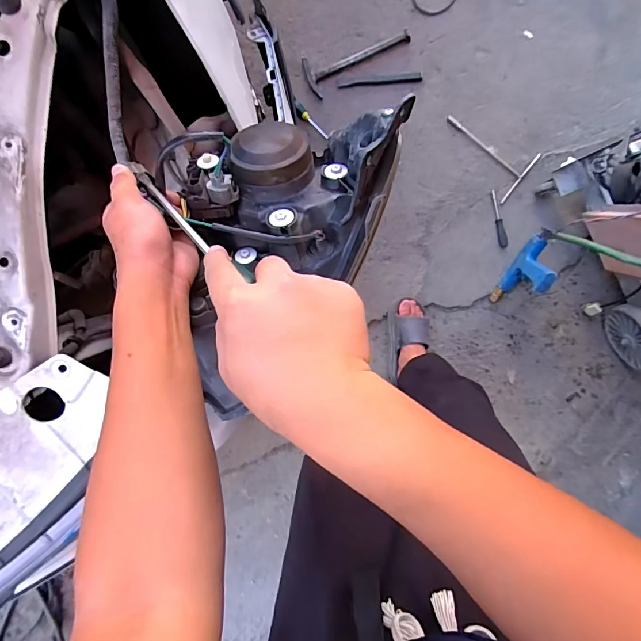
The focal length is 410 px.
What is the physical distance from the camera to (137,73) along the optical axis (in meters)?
0.533

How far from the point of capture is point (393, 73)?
1.210 meters

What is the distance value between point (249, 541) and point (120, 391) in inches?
45.98

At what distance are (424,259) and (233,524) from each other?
1001 millimetres

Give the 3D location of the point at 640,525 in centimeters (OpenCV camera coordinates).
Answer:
(95.3, 61.0, 123.5)

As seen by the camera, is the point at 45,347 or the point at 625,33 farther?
the point at 625,33

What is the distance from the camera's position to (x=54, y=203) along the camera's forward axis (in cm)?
60.9

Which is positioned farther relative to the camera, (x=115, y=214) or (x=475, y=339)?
(x=475, y=339)

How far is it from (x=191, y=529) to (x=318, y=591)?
0.268 metres

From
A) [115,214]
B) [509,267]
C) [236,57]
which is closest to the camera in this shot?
[115,214]

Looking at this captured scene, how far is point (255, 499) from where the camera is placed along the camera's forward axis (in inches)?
49.97

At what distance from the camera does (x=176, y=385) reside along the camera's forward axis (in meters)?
0.330

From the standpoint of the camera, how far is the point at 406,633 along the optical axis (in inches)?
14.72

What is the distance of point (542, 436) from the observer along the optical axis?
1.228 meters

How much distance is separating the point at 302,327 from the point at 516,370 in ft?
3.837

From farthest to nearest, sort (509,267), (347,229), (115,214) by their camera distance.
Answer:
(509,267)
(347,229)
(115,214)

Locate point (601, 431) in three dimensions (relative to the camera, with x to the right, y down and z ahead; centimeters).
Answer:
(83.4, 32.9, 123.1)

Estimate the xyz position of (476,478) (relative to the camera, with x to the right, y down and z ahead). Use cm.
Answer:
(8.1, 8.2, 21.4)

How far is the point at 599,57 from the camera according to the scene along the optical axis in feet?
3.976

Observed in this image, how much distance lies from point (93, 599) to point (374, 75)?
4.403 ft

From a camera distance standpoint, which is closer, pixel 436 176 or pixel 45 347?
pixel 45 347

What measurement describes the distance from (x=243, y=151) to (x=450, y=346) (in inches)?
39.11

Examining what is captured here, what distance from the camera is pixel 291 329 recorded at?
0.233 meters
